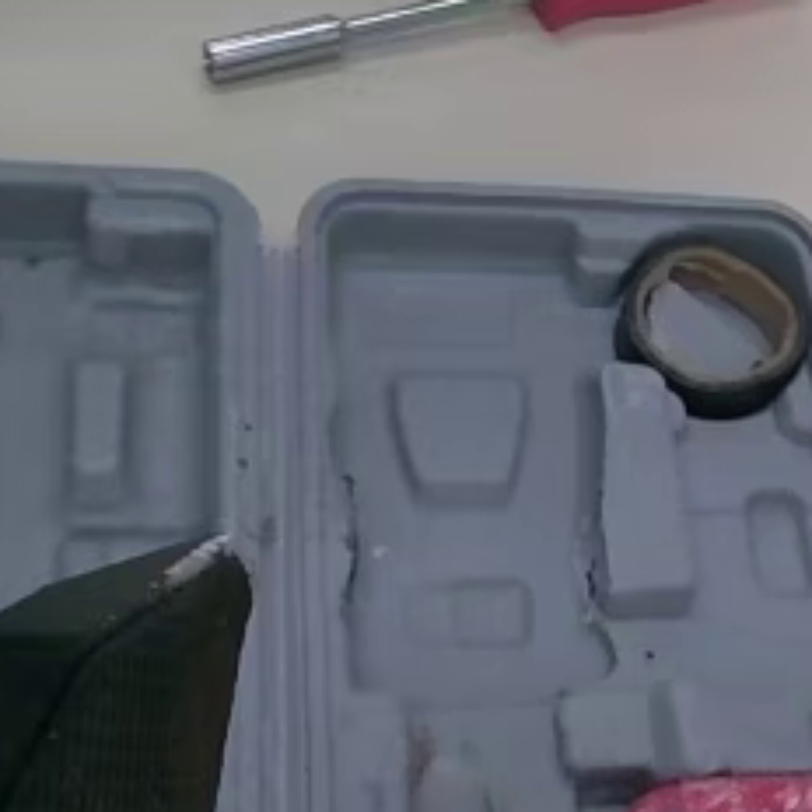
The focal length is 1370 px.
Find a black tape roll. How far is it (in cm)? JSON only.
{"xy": [701, 267], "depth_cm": 30.9}
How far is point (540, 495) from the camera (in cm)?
28.3
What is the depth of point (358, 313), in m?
0.293
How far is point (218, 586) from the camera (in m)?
0.093
